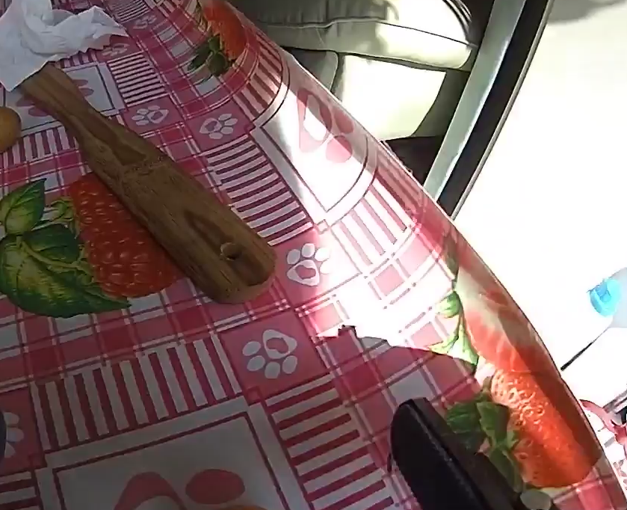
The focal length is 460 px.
### How far is point <14, 318> located from point <539, 449>? (Unit: mm) Answer in a sentence.
A straight line from point <14, 318> to point <539, 449> would be 181 mm long.

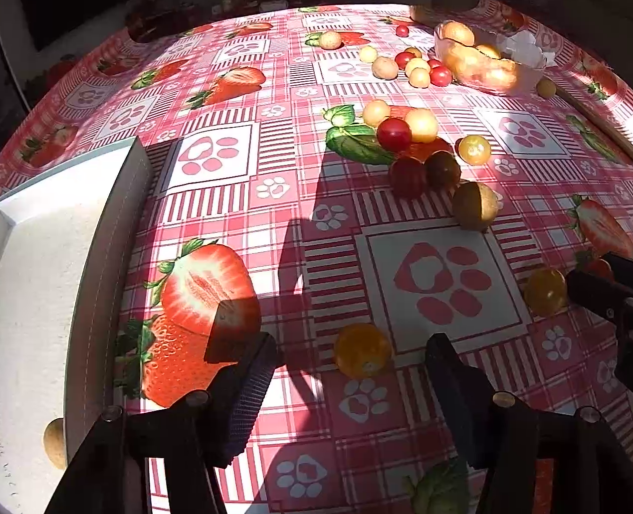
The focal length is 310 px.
### How far is point <373, 393> located from point <111, 320>? (Unit: mm) Answer in a sentence.
A straight line from point <373, 393> to point <111, 320> would be 128 mm long.

